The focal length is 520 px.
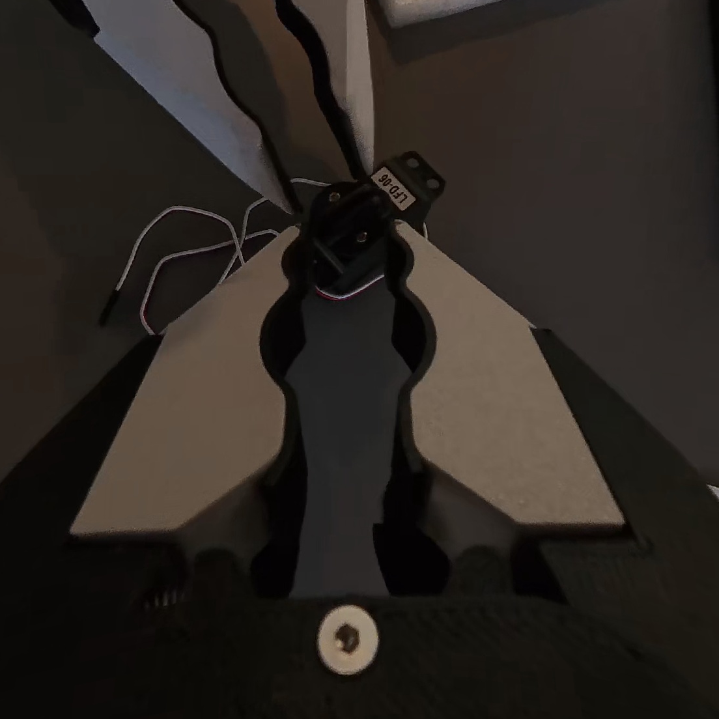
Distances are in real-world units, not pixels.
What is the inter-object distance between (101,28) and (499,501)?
128mm

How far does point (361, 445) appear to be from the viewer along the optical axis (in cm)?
19.2

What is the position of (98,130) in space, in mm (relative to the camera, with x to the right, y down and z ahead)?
(-104, -92, 195)

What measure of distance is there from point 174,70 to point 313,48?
0.121 feet

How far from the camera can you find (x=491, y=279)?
0.650 ft

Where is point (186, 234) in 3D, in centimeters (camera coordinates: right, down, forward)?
(-6.6, -4.9, 19.4)

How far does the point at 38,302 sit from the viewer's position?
190mm

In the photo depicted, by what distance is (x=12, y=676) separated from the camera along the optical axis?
5.7 centimetres

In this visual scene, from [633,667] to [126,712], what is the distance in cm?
4.6

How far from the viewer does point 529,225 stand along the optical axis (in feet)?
0.66

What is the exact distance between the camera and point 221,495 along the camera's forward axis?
0.233 feet

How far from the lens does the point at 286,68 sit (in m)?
0.20

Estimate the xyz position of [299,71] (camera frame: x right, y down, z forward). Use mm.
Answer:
(-25, -121, 201)

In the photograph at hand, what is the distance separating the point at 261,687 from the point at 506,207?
0.609 ft

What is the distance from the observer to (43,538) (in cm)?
6.7

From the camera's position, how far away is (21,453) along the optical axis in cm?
18.6
